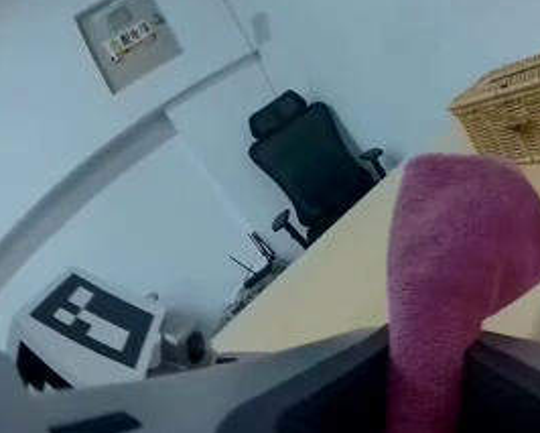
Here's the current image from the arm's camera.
Is pixel column 268, row 153 nearer the camera than pixel column 469, row 360, or is it the reverse?
Answer: pixel column 469, row 360
Please verify whether the lens is less than 1.2 m from pixel column 443, row 21. (yes/no)
Answer: yes
Guess how far pixel column 307, row 145 is from the lens.
Answer: around 1.833 m
Is pixel column 512, row 389 set back farther from the camera than pixel column 486, row 210? (yes/no)
Answer: no
How far back from the lens is pixel column 388, row 9?
Answer: around 0.930 m
